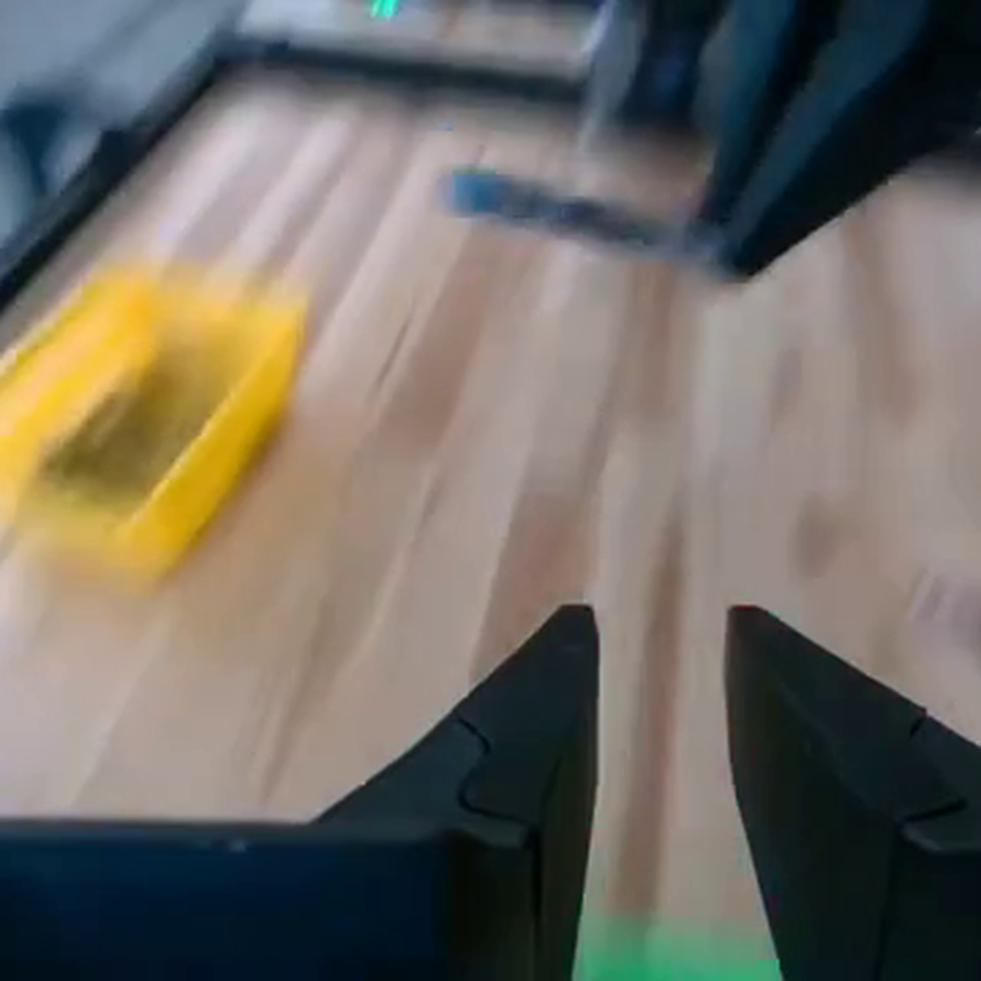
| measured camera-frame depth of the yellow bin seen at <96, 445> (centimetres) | 43 |
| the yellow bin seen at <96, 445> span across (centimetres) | 12 |
